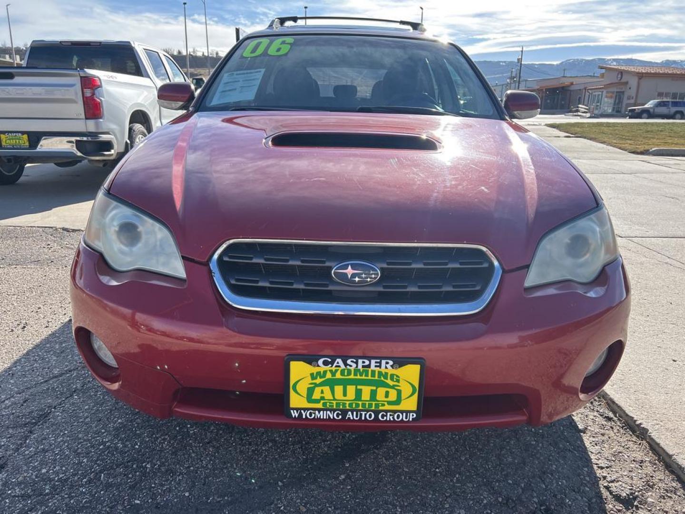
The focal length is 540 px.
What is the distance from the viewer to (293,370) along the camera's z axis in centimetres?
145

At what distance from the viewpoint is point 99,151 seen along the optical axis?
5.75 m

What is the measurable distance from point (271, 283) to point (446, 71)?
6.50 ft

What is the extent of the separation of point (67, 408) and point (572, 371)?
185 cm

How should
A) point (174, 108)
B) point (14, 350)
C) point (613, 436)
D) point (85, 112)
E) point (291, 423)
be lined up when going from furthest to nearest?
point (85, 112), point (174, 108), point (14, 350), point (613, 436), point (291, 423)

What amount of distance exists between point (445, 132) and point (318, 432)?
131 cm

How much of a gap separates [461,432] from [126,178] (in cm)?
151

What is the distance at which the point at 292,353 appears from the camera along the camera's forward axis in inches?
56.2

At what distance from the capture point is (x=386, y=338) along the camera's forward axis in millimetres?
1424

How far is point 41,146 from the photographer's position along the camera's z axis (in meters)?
5.63

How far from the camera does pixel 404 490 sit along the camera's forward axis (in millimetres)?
1733

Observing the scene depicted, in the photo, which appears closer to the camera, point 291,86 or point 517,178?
point 517,178

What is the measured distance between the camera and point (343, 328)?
4.71ft

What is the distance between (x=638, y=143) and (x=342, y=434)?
1533 cm

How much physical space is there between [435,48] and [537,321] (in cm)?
209

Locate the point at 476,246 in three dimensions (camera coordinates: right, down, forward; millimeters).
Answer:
(378, -30, 1505)

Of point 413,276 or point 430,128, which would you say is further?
point 430,128

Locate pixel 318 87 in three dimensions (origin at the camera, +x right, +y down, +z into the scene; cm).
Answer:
(-12, -87, 275)

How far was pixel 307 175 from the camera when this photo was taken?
1.69 meters

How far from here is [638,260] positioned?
406 centimetres

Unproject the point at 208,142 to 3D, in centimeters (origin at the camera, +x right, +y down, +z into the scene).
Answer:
(-50, -43, 201)

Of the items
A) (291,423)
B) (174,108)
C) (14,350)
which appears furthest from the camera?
(174,108)
